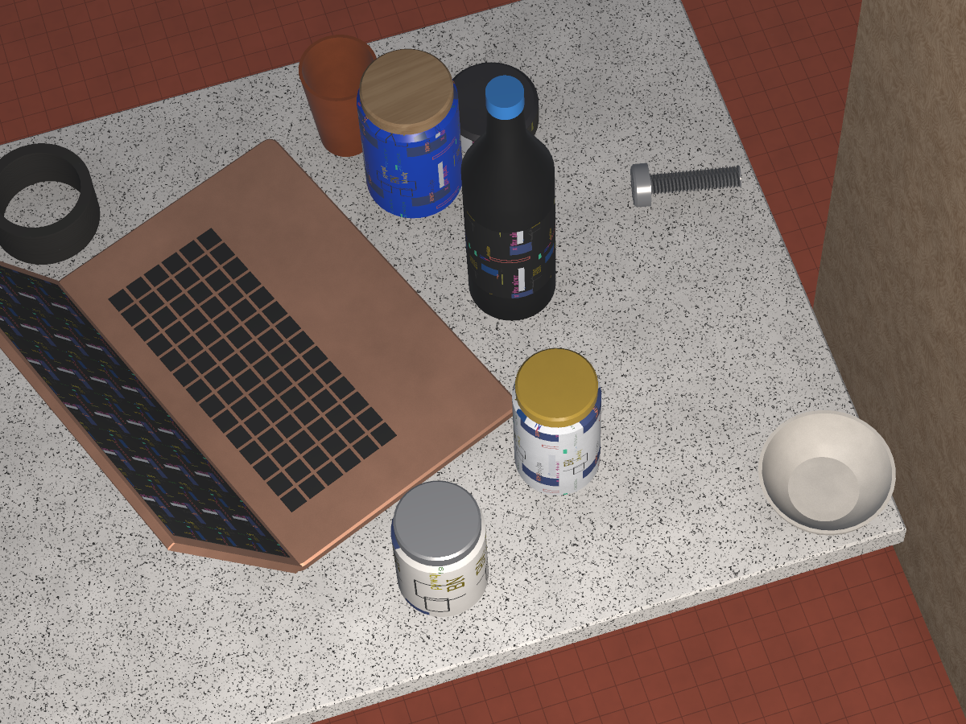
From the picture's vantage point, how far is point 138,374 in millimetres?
2361

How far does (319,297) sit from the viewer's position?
2.391 m

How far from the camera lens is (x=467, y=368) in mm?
2354

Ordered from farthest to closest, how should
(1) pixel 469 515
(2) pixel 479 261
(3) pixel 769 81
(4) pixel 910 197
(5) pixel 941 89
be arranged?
(3) pixel 769 81
(4) pixel 910 197
(5) pixel 941 89
(2) pixel 479 261
(1) pixel 469 515

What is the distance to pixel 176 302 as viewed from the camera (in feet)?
7.845

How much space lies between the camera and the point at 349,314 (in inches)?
93.78

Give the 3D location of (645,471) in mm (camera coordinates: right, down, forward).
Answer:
(136, 92, 2318)

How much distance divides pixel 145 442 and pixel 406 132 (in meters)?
0.342

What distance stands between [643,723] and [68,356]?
3.724ft

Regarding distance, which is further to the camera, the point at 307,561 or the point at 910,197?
the point at 910,197

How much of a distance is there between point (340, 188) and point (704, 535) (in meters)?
0.459

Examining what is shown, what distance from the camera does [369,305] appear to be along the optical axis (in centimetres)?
238.5

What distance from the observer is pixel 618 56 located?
2511 millimetres

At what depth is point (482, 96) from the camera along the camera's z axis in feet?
8.050

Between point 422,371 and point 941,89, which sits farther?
point 941,89

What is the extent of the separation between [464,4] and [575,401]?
1531 mm

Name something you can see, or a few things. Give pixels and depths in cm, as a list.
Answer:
- jar (556, 421): 218.9 cm
- bowl (827, 472): 230.8 cm

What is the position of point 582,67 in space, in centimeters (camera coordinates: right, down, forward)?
(9.0, -26.7, 250.7)
